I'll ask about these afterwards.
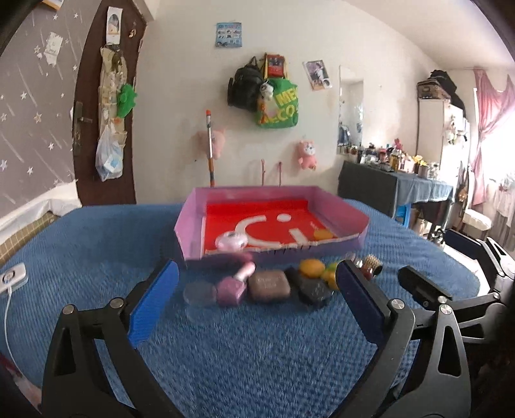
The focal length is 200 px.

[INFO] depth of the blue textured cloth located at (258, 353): 0.15 meters
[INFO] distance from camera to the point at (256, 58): 1.26 meters
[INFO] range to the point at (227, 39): 1.15 meters
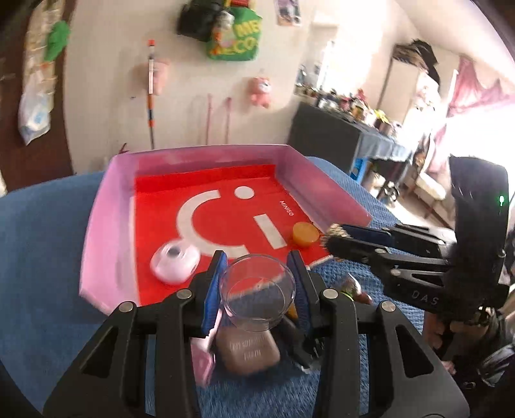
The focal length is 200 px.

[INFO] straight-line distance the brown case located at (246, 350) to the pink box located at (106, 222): 0.19 meters
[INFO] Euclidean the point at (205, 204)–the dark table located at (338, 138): 1.22 meters
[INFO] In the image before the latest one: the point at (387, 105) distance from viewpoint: 1.60 meters
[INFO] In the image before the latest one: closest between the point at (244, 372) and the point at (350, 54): the point at (244, 372)
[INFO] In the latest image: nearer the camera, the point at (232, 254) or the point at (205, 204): the point at (232, 254)
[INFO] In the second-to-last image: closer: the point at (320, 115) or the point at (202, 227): the point at (202, 227)
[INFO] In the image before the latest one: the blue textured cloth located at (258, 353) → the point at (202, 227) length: 0.29 meters
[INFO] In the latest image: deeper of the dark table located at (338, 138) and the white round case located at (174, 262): the dark table
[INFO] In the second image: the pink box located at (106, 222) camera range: 0.17 meters
